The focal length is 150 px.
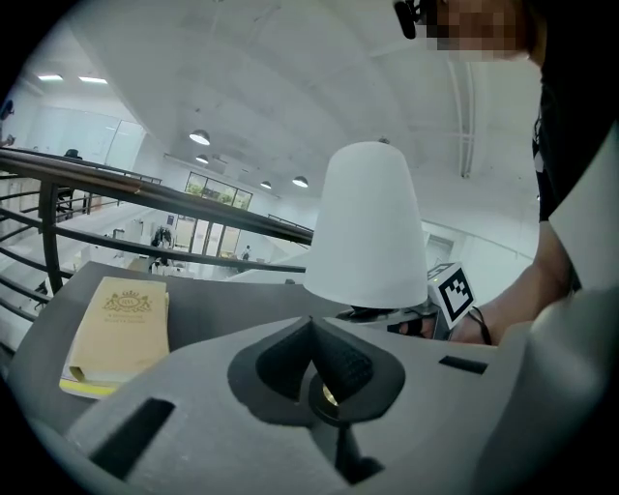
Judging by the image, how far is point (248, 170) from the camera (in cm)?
587.9

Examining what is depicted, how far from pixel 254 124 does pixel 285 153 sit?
1.57m

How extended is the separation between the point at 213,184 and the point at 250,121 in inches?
153.36

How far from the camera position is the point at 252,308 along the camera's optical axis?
1.483 feet

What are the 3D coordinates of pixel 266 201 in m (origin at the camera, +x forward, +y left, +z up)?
(7.185, 2.235, 2.335)

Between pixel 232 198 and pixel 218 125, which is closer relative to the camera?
pixel 218 125

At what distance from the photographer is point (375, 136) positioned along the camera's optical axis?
2940 millimetres

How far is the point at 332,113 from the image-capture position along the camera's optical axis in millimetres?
2679

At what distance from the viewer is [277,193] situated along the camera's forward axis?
7.33 m

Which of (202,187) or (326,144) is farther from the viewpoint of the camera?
(202,187)

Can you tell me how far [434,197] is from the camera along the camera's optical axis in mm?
2952

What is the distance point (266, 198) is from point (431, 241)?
24.976ft

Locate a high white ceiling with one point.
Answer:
[242, 77]

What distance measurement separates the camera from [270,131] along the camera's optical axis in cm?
377.0

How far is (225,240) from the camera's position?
6284 mm

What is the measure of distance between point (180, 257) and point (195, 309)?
0.30m

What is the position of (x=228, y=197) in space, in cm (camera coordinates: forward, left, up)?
(640.3, 394.8, 239.8)

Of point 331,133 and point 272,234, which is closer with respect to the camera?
point 272,234
